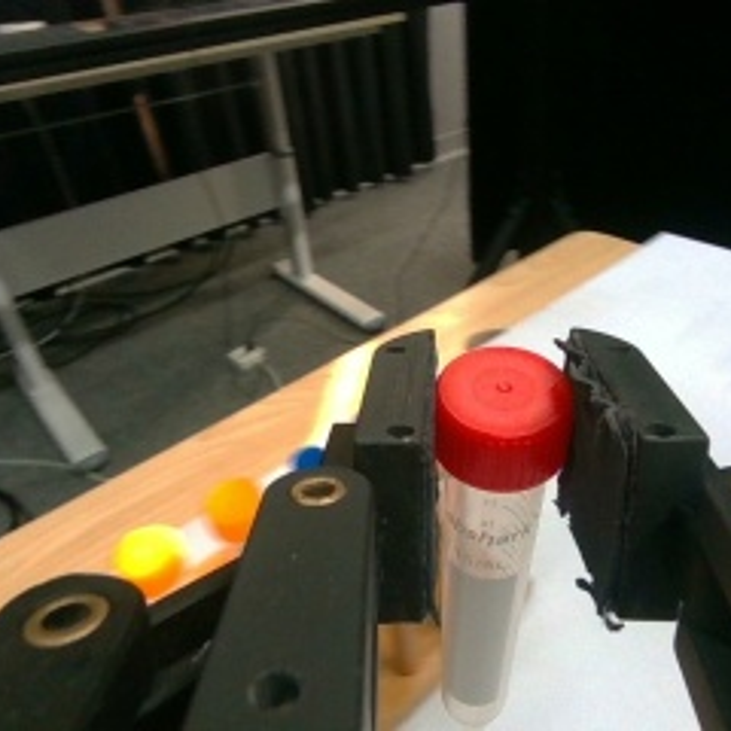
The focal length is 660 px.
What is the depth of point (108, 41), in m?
0.970
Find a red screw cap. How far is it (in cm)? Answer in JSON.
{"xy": [504, 430], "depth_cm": 8.4}
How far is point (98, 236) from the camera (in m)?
1.558
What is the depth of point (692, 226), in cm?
126.7
